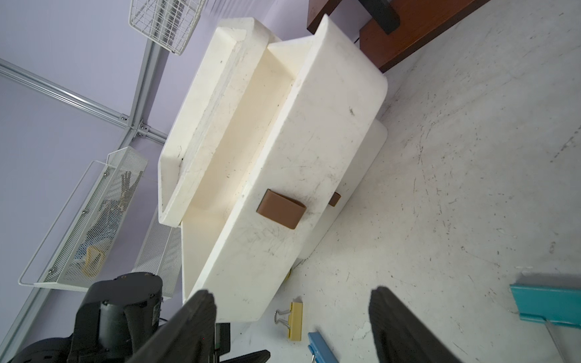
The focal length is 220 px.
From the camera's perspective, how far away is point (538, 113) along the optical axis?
0.738 feet

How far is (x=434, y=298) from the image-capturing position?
24.7 cm

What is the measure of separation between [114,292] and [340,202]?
0.32 metres

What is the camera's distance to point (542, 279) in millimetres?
191

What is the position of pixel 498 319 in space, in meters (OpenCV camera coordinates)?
(0.185, 0.115, 0.204)

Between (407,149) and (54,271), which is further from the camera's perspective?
(54,271)

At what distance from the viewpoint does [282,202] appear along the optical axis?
178 mm

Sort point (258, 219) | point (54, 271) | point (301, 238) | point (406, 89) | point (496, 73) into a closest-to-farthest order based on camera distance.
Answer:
1. point (258, 219)
2. point (301, 238)
3. point (496, 73)
4. point (406, 89)
5. point (54, 271)

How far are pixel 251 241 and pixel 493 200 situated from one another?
0.25m

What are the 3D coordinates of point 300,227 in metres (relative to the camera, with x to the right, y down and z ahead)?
(0.009, 0.039, 0.205)

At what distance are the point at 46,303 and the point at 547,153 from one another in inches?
35.64

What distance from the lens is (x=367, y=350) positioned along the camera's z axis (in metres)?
0.29

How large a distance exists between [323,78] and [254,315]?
21.4 centimetres

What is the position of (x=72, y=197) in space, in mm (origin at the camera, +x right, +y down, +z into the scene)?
(-590, 40, 604)

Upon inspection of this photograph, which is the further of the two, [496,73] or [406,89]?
[406,89]

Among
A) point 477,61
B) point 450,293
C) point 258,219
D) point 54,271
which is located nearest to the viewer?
point 258,219

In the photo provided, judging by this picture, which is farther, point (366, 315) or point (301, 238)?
point (366, 315)

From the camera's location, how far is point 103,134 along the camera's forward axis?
2.287 feet

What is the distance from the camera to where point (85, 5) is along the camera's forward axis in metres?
0.48

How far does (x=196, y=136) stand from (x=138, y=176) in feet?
1.20

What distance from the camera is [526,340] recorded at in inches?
7.39

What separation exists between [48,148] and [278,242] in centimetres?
78.4

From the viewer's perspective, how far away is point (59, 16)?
497 mm
